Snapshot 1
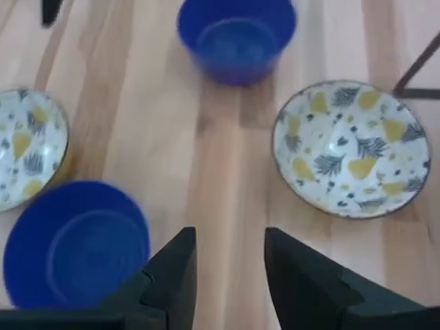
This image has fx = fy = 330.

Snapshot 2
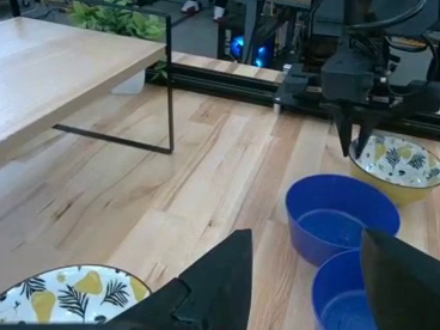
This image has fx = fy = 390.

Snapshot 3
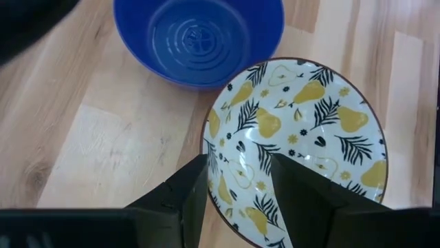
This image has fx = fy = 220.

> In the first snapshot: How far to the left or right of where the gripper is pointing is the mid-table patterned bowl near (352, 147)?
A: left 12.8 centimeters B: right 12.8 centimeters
B
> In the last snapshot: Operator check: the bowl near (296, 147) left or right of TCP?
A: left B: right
B
